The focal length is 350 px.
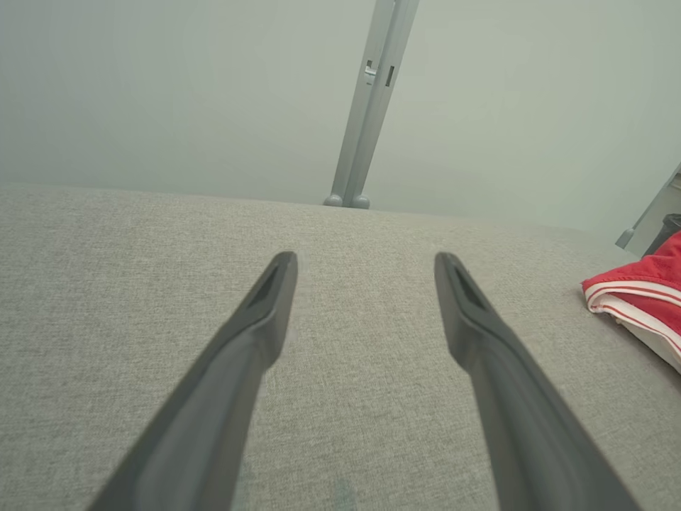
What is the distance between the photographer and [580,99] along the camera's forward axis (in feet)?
2.470

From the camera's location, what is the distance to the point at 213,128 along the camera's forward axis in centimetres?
58.6

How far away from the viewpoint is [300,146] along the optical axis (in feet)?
2.113

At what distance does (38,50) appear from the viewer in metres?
0.461

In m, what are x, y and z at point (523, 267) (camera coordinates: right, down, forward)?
(0.205, 0.013, 0.376)

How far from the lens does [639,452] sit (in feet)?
0.695

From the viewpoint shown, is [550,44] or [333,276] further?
[550,44]

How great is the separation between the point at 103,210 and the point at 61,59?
0.356 meters

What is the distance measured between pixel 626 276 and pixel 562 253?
0.126 meters

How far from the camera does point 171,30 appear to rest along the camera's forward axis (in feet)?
1.607

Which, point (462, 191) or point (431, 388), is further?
point (462, 191)

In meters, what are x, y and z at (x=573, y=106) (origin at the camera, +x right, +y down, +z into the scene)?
(0.545, -0.348, 0.761)

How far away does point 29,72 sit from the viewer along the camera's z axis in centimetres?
47.4

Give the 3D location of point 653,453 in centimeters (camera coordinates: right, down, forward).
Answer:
(20.7, 13.2, 21.3)

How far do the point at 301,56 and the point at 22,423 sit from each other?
57.3 cm

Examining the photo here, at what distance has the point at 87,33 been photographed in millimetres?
466

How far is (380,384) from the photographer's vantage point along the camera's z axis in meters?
0.207

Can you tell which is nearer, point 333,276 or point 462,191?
point 333,276

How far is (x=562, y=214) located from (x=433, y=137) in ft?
1.753

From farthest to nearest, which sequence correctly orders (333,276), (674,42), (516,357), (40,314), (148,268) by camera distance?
(674,42) → (333,276) → (148,268) → (40,314) → (516,357)

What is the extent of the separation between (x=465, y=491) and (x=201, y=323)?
171 millimetres

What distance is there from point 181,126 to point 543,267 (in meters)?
0.576

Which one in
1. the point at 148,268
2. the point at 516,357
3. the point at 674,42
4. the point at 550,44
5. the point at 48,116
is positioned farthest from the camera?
the point at 674,42
